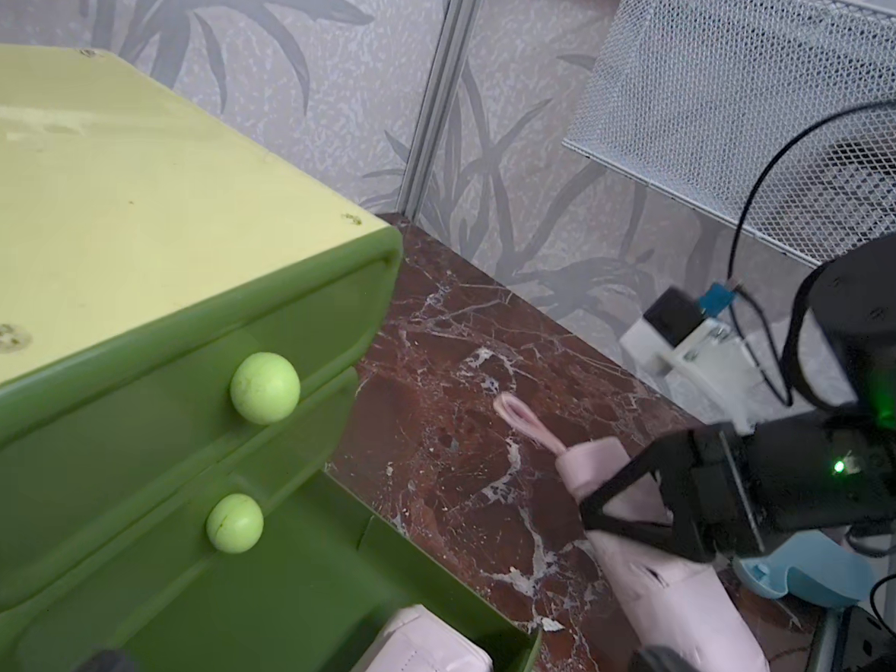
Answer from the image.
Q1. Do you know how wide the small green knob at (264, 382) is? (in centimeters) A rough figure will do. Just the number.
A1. 2

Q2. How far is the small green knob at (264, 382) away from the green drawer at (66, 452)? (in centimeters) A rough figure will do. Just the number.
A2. 6

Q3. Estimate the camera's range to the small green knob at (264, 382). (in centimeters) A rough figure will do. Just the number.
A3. 17

